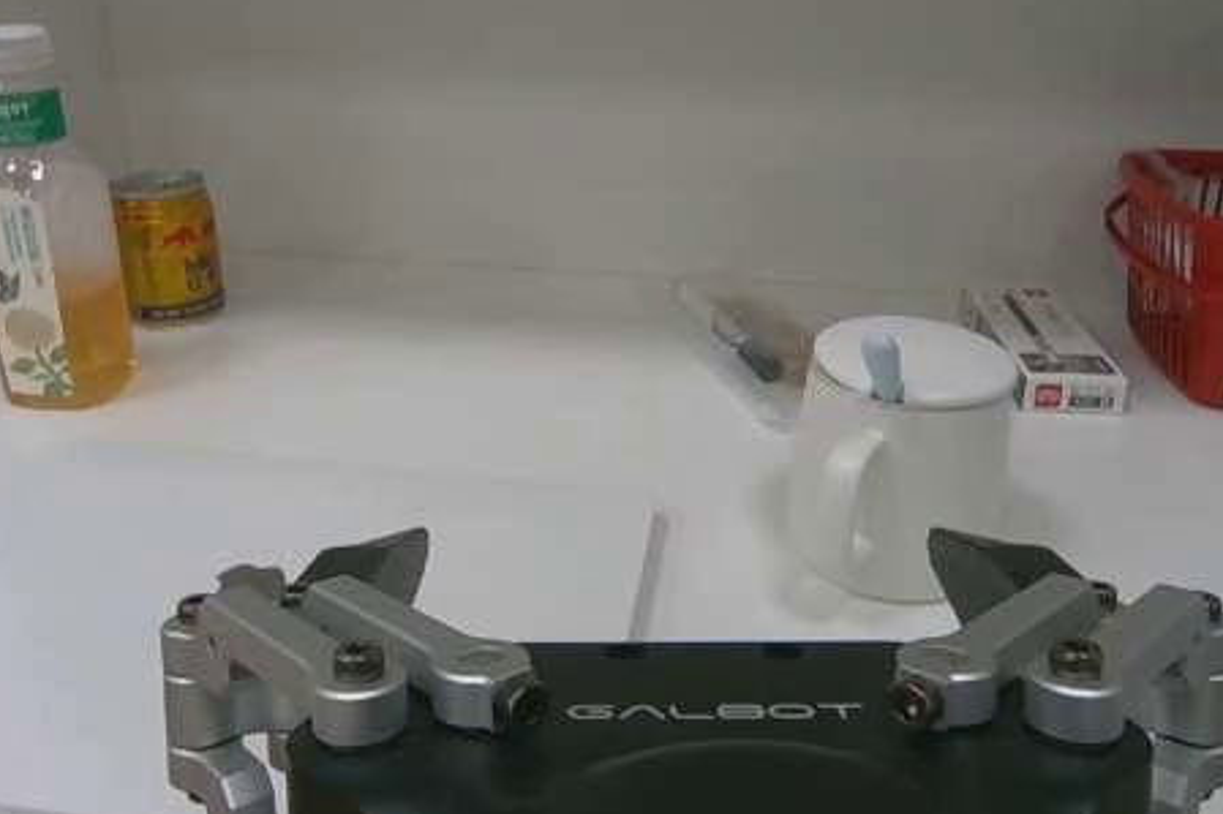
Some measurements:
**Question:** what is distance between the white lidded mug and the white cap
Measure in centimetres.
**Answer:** around 47.1 cm

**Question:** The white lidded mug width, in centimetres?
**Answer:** around 9.1 cm

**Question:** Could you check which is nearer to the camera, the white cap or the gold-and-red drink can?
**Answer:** the white cap

